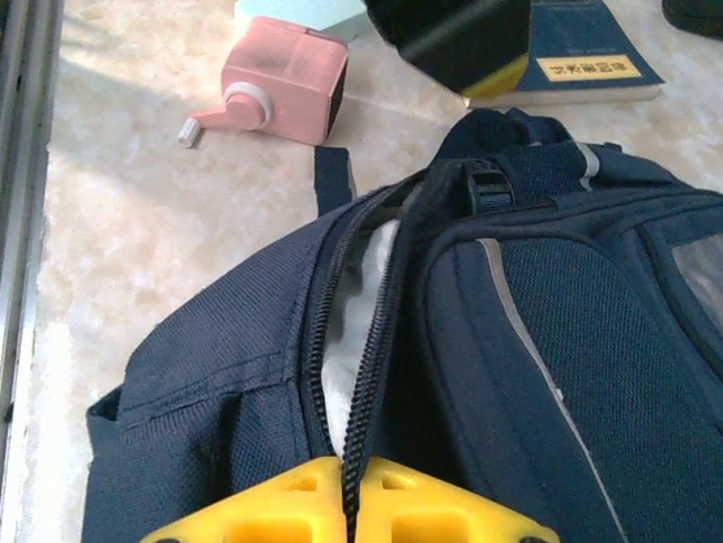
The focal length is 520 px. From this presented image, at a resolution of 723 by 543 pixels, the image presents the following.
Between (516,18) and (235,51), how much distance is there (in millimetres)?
202

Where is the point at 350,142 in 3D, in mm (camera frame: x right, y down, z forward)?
(-9, -98, 397)

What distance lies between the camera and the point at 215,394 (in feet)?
0.385

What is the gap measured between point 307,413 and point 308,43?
0.318 m

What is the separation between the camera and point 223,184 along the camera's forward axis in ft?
1.183

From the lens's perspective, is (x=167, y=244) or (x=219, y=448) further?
(x=167, y=244)

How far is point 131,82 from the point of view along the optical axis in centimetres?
39.3

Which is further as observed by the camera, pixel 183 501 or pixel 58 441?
pixel 58 441

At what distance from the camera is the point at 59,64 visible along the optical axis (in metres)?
0.391

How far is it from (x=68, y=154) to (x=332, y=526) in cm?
36.9

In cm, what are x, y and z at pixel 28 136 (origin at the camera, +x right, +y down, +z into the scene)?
(-23.8, -9.6, 35.7)

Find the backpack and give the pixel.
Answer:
(550, 364)

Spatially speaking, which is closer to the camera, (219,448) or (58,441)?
(219,448)

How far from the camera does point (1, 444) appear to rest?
0.261 m

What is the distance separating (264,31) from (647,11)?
0.424 m

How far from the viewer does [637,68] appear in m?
0.475

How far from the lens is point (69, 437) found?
26.5 cm

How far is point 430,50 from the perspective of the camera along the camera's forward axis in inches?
9.07
